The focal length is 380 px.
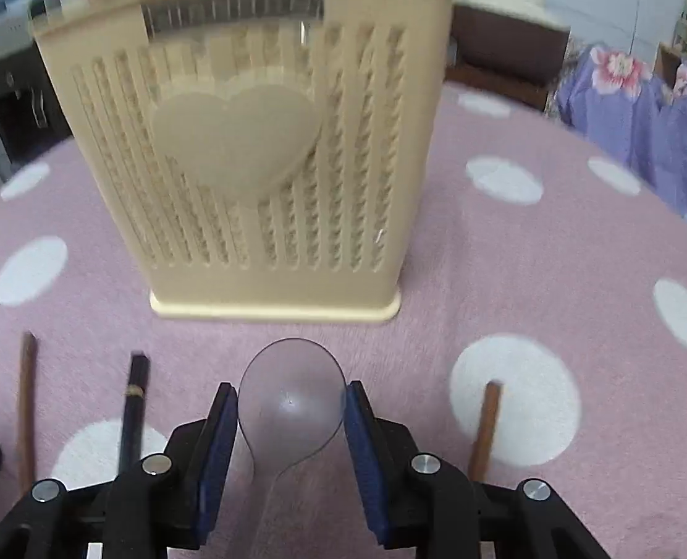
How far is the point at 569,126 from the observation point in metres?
0.568

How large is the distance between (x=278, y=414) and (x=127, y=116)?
115 millimetres

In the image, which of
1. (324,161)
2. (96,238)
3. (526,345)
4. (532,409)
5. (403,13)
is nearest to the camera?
(403,13)

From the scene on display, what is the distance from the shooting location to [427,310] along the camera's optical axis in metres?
0.195

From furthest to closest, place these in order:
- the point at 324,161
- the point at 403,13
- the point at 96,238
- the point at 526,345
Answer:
the point at 96,238, the point at 526,345, the point at 324,161, the point at 403,13

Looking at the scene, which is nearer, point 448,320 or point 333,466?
point 333,466

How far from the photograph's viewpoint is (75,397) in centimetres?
14.6

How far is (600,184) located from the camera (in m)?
0.316

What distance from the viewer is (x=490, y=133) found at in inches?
14.43

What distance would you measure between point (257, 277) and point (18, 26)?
829 millimetres

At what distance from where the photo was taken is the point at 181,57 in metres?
0.093

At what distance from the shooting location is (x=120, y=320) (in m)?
0.182

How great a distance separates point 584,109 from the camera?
1.763ft

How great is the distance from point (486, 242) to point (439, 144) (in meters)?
0.141

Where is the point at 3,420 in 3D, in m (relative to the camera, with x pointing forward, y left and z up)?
(0.129, 0.175, -0.074)

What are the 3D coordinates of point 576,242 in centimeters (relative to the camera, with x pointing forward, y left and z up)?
(24.6, -17.6, 2.9)

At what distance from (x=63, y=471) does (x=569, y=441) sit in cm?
23.2

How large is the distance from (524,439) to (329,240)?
0.123 m

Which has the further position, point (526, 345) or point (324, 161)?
point (526, 345)

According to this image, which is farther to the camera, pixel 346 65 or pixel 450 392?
pixel 450 392

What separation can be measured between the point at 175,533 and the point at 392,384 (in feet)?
0.401

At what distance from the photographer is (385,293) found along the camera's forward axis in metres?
0.178

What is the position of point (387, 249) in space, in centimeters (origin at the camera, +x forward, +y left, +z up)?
(15.7, -1.8, 1.2)
